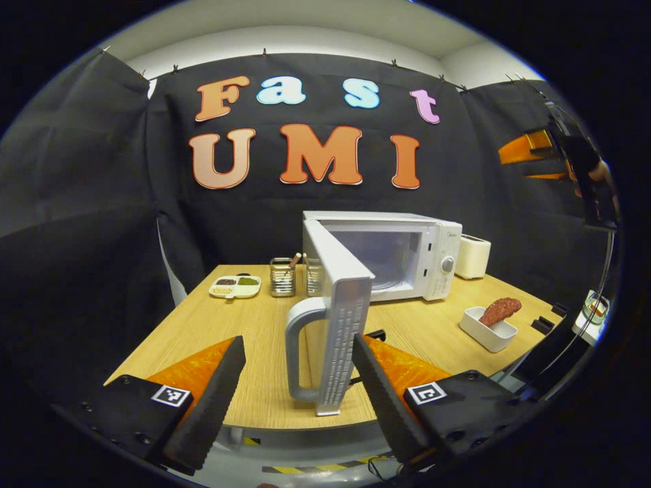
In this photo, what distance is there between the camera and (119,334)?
473 mm

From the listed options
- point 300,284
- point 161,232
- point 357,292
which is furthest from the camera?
point 161,232

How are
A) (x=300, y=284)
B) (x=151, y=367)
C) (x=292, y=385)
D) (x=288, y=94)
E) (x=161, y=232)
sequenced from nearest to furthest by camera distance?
(x=292, y=385), (x=151, y=367), (x=300, y=284), (x=288, y=94), (x=161, y=232)

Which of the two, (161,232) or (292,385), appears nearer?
(292,385)

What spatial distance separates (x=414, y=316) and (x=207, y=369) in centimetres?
51.2

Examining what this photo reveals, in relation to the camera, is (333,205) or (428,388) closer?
(428,388)

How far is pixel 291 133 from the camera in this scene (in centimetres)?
83.0

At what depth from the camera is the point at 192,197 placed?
86.1 cm

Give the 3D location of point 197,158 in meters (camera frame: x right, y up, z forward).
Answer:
(-0.582, 0.468, 0.815)

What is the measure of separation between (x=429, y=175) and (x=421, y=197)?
149 mm

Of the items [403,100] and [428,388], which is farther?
[403,100]

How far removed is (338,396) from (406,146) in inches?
44.41

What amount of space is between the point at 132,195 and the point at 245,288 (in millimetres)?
730

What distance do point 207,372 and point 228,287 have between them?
607mm

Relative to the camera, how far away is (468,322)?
393mm

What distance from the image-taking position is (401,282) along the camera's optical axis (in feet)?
2.047

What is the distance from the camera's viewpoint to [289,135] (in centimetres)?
83.0

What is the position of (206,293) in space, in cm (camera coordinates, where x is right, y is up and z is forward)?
(-36.3, -17.6, 57.9)

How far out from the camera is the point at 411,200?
3.301 feet

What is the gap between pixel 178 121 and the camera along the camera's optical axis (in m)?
0.744

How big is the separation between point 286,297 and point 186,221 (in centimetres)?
74.7

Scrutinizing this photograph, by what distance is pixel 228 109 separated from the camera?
2.523 feet

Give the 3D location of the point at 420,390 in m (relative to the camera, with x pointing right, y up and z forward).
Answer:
(0.044, -0.069, 0.066)
